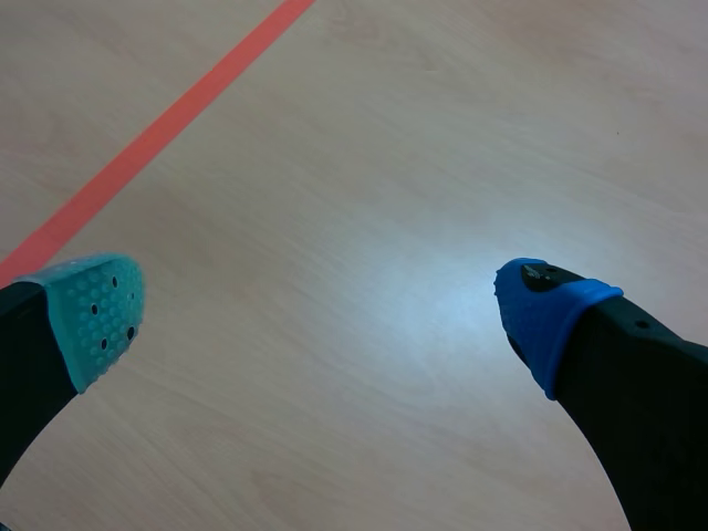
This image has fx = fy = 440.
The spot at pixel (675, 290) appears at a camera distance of 327 millimeters.
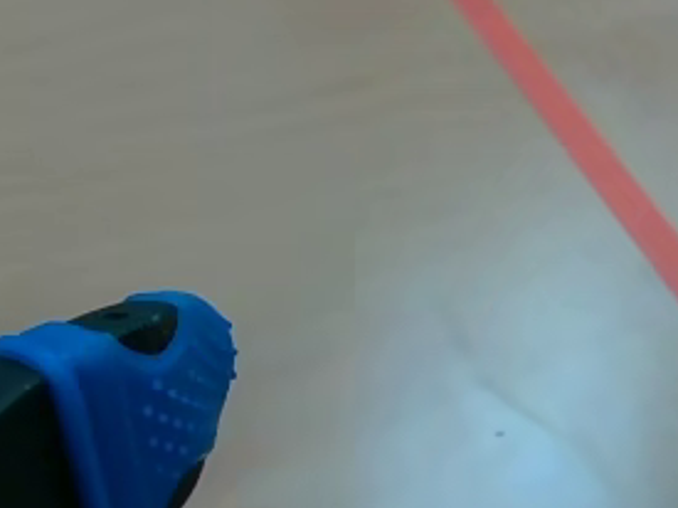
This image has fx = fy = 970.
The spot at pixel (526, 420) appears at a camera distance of 322 millimeters.
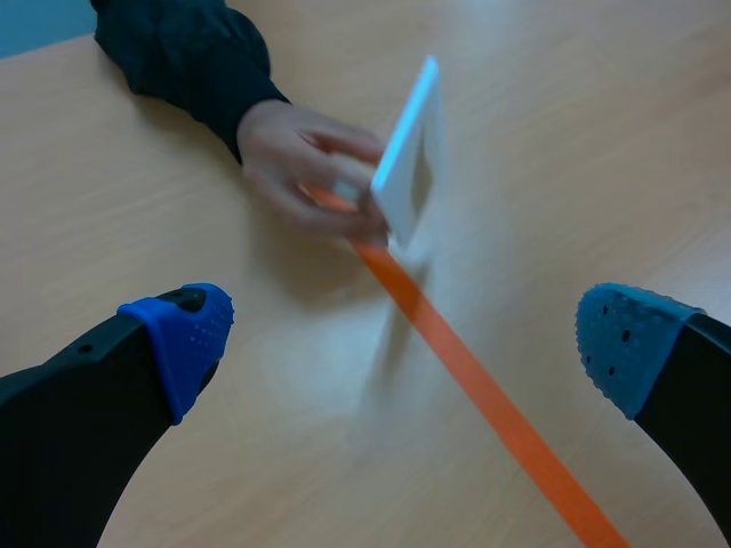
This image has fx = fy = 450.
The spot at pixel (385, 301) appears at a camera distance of 300 millimeters.
